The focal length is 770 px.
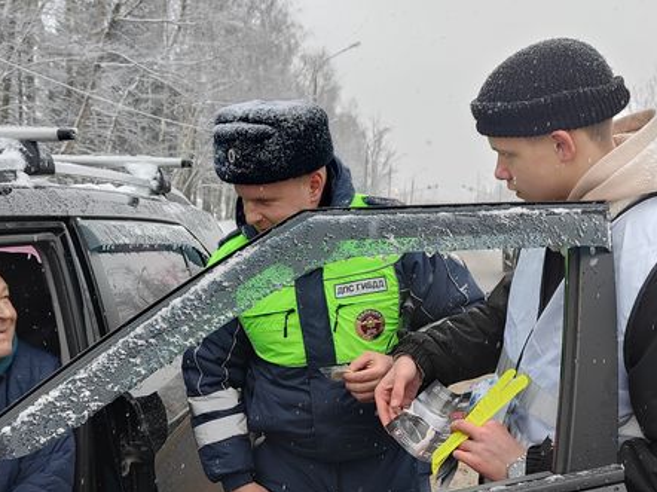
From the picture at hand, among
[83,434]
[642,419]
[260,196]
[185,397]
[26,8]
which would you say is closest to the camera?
[642,419]

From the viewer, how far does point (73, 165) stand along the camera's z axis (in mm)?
2509

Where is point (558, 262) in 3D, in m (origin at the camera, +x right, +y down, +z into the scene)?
(0.44, 0.03, 1.48)

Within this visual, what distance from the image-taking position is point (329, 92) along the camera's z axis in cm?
5058

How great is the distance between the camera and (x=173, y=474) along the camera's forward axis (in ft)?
7.11

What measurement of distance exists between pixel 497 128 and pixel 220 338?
88cm

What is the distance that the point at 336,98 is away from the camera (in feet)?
178

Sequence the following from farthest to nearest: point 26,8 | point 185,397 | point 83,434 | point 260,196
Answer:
point 26,8, point 185,397, point 260,196, point 83,434

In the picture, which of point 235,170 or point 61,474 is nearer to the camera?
point 61,474

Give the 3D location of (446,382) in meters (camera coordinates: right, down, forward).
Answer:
(0.30, 0.35, 1.93)

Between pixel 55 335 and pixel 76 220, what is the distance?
355mm

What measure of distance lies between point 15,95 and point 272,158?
17.6 metres

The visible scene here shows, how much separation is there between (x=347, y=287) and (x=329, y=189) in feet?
1.33

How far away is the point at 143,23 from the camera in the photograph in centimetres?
1699

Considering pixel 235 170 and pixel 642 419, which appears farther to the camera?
pixel 235 170

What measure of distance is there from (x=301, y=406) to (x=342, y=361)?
0.51 ft

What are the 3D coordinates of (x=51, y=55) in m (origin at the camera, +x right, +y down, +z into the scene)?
(-5.69, -3.87, 15.84)

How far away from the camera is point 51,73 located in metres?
16.0

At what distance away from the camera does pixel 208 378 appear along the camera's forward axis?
1980 millimetres

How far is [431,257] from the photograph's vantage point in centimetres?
208

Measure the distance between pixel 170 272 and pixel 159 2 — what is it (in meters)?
16.3

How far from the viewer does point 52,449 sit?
61.4 inches

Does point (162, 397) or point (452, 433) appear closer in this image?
point (452, 433)
